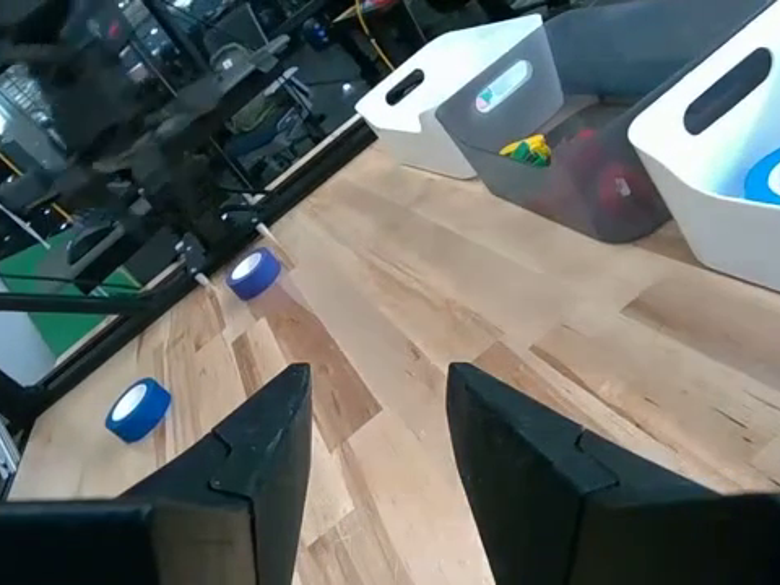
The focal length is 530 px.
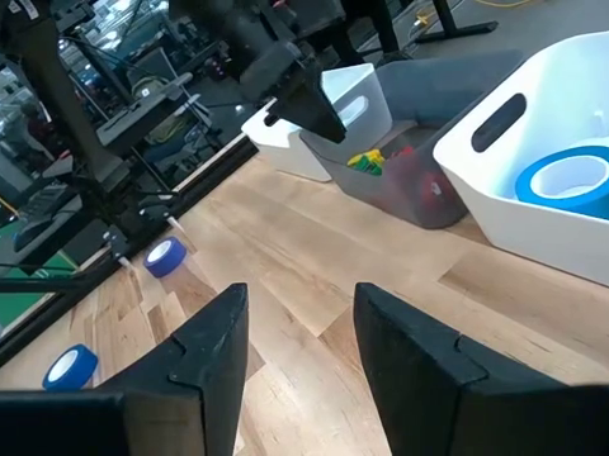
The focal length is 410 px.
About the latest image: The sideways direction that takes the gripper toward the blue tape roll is right.
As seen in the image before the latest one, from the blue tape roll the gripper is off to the right.
